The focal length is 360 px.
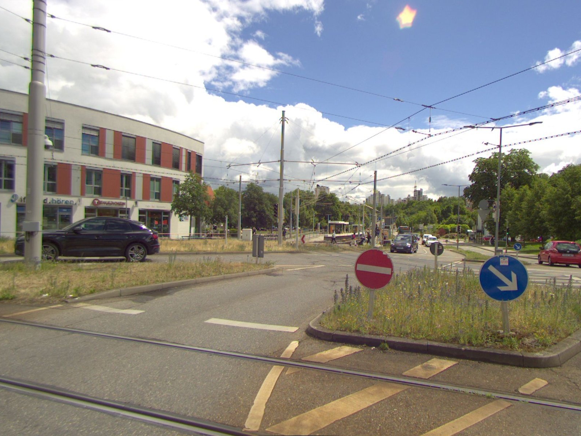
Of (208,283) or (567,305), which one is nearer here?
(567,305)

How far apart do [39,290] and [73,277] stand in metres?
1.85

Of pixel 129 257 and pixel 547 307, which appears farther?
pixel 129 257

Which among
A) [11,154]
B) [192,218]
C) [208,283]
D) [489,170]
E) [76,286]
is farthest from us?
[489,170]

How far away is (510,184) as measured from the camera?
68663 millimetres

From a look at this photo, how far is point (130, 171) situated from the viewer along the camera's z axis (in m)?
40.3

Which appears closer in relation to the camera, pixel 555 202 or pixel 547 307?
pixel 547 307

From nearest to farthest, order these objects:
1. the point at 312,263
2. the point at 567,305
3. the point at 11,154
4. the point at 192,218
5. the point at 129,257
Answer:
the point at 567,305 → the point at 129,257 → the point at 312,263 → the point at 11,154 → the point at 192,218

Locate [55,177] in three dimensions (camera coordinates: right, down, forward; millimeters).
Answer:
(-22472, -3722, 34975)

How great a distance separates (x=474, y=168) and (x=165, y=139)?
61188mm

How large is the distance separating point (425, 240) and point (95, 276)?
4947cm

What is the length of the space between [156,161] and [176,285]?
1495 inches

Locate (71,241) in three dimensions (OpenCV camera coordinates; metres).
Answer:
(-7.64, 0.77, 12.73)

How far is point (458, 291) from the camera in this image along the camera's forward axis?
23.6ft

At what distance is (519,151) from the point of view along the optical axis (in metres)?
69.8

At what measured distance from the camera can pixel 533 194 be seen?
4584 centimetres

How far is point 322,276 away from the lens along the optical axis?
1163 cm

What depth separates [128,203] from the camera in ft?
132

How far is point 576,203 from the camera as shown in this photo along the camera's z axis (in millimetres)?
30790

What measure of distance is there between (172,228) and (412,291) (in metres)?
42.6

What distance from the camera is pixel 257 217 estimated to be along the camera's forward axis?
5848 centimetres

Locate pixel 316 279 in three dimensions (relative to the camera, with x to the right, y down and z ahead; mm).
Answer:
(799, 1797, 10801)

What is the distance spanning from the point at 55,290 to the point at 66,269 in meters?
3.84
